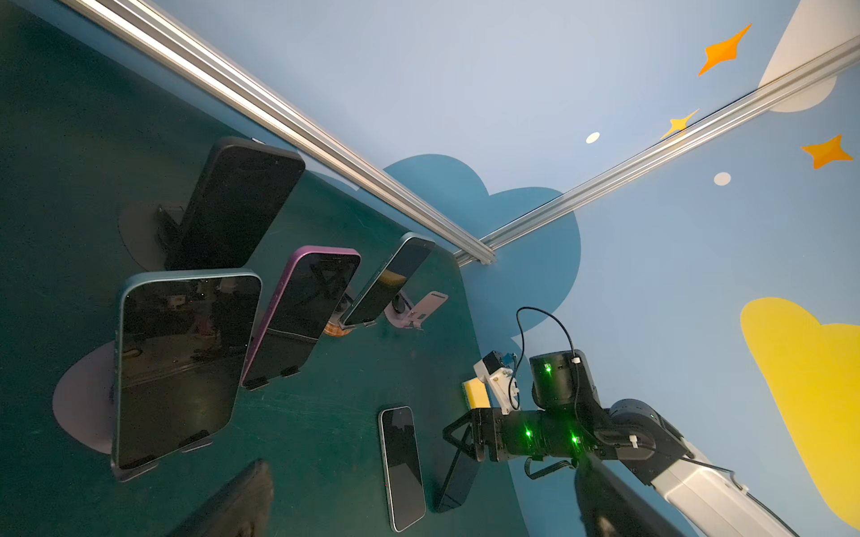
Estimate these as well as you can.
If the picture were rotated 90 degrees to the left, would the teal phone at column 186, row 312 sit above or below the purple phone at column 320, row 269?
below

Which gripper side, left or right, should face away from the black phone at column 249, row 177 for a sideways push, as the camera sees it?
right

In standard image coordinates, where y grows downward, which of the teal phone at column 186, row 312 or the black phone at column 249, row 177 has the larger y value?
the teal phone

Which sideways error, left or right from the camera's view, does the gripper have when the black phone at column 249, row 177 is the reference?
right

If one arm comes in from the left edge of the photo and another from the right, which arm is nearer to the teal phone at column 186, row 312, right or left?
left

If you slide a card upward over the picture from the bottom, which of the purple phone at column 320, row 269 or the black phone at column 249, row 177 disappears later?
the black phone

